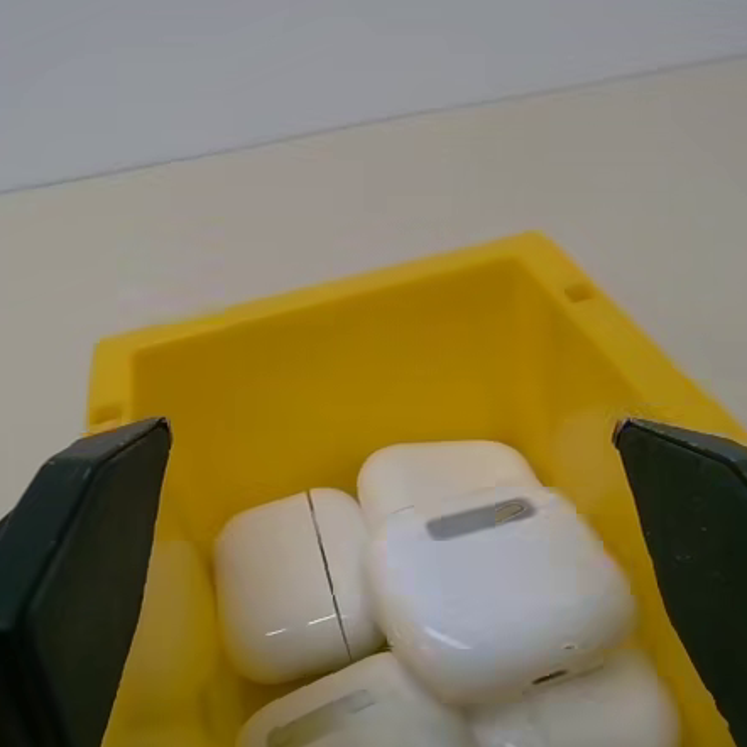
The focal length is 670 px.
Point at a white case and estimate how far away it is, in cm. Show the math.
Position in the image: (360, 725)
Edge pixels: (243, 728), (461, 716)
Span in the image = √((461 − 243)² + (728 − 716)²) = 218 px
Physical span ≈ 4.5 cm
Distance from the camera = focal length × physical span ÷ span in the image = 670 × 4.5 ÷ 218 = 13.8 cm
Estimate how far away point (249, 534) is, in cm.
16.9
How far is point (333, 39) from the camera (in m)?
0.42
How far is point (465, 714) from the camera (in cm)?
13.2
